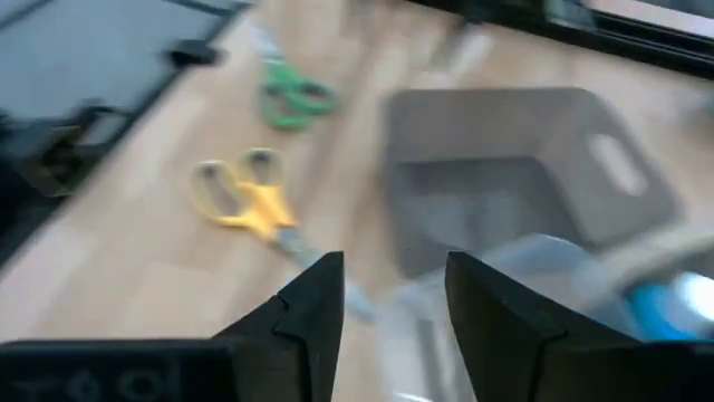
Measured at the fingertips, my distance to the green scissors at pixel (296, 98) is 11.6 inches.
Distance from the claw tips to the yellow scissors at pixel (237, 190) is estimated at 9.1 inches.
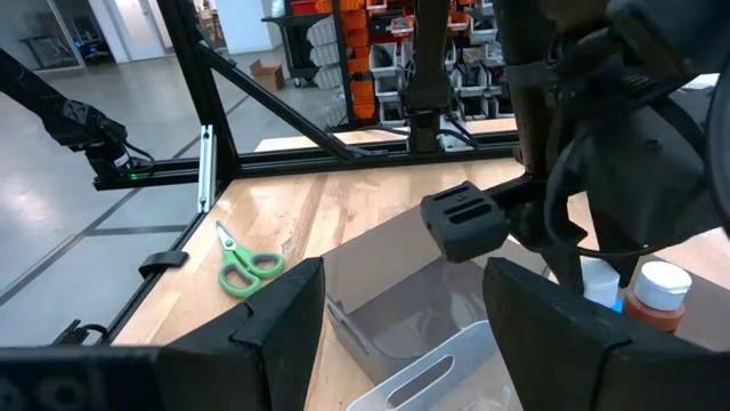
Measured at the fingertips, my distance to the white cap at pixel (663, 285) is 8.6 inches.
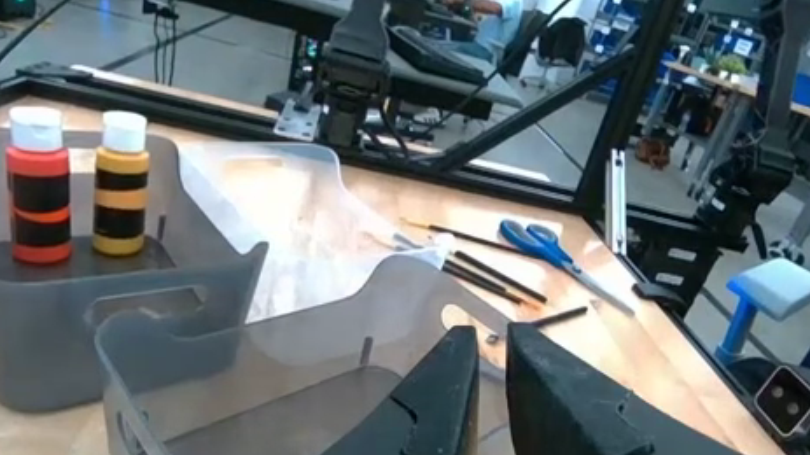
Measured at the fingertips, my distance to the yellow-orange paint bottle at pixel (123, 156) is 14.8 inches.
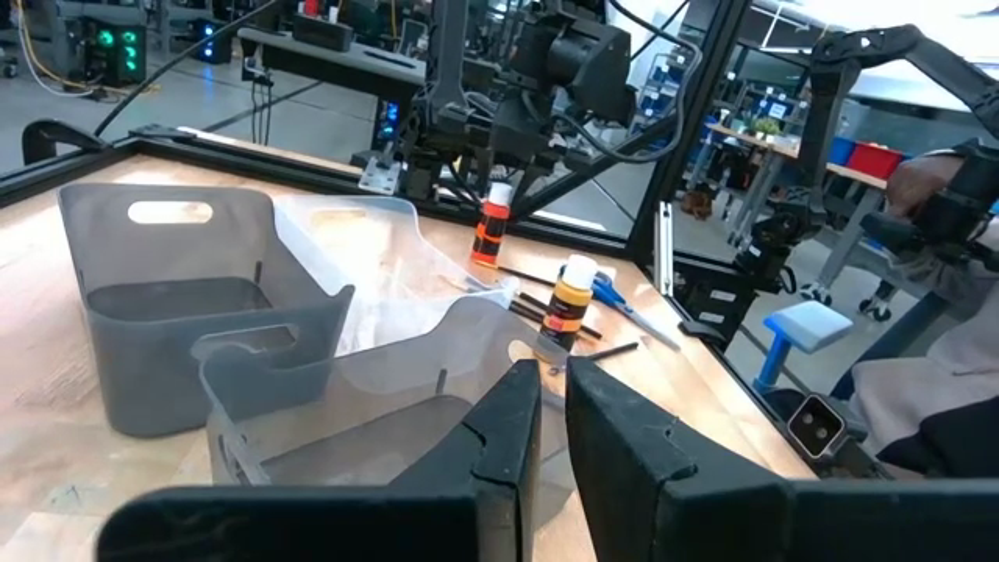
Measured at the fingertips, my distance to the yellow-orange paint bottle at pixel (573, 288) is 13.4 inches.
